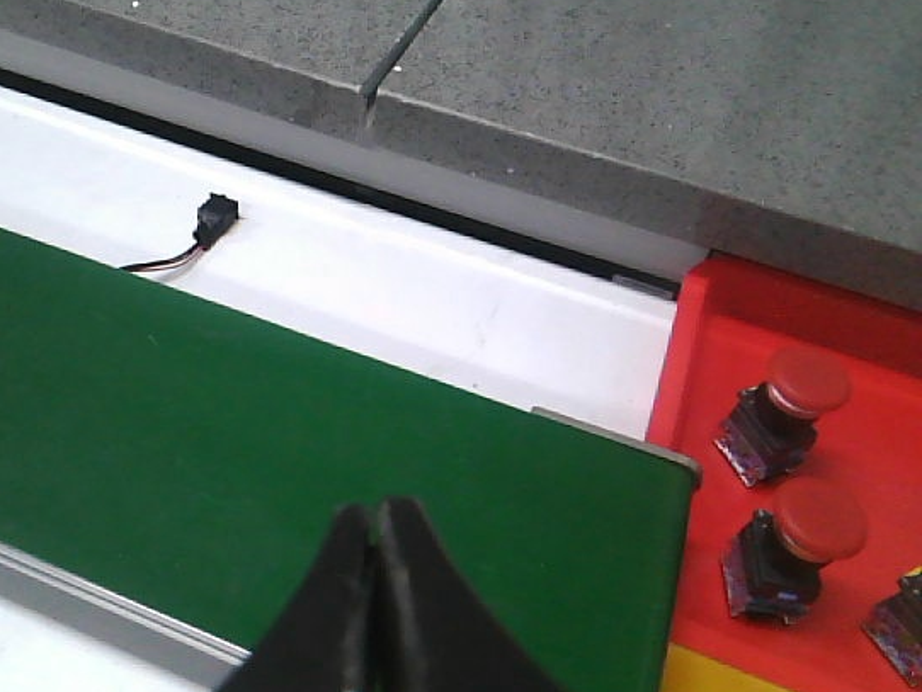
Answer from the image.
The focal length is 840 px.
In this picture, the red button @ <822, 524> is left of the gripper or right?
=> Right.
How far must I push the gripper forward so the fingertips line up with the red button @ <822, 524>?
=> Approx. 20.1 centimetres.
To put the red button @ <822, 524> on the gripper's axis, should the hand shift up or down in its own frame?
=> Down.
